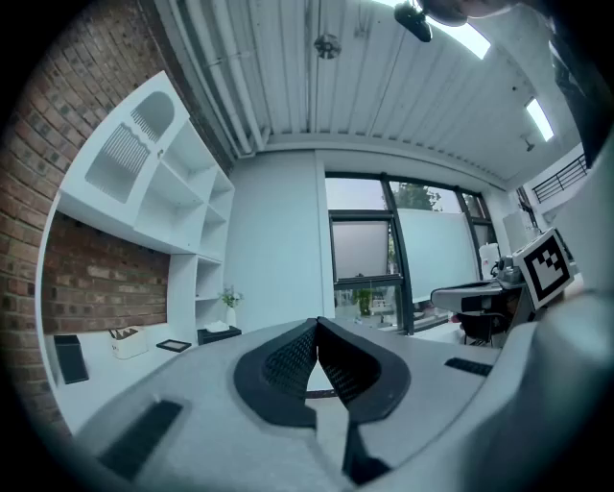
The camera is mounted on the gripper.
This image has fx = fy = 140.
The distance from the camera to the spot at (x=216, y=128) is 108 centimeters.
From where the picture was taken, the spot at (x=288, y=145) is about 155 centimeters away.
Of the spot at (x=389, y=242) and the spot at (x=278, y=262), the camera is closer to the spot at (x=278, y=262).
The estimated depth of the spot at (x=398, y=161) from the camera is 165 centimeters.
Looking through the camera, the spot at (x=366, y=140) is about 154 centimeters away.
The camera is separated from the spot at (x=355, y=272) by 158 centimeters.
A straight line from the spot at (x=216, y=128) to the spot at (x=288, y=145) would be 84 centimeters long.
